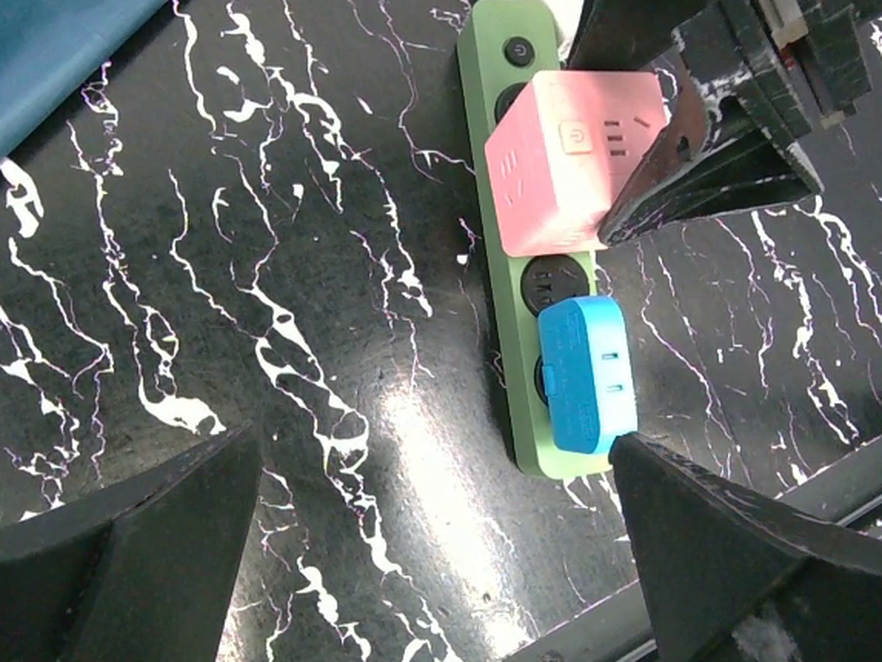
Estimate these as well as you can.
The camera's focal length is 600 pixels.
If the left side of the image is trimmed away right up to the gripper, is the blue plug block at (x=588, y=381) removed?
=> no
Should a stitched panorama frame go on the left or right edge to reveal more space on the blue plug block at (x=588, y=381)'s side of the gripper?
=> right
